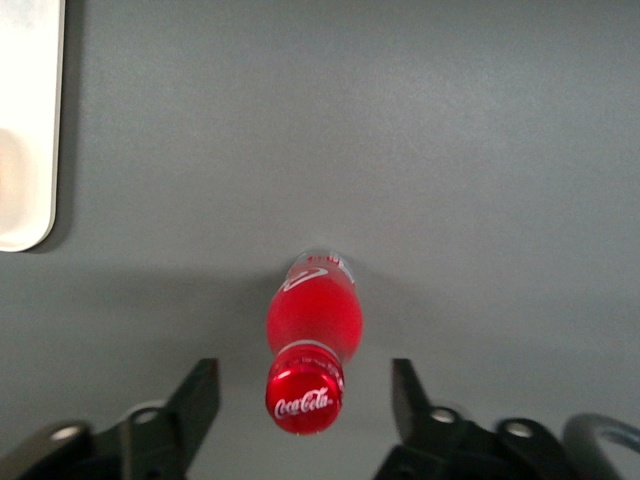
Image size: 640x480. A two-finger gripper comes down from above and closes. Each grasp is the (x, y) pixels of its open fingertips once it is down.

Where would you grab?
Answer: [[249, 340], [367, 353]]

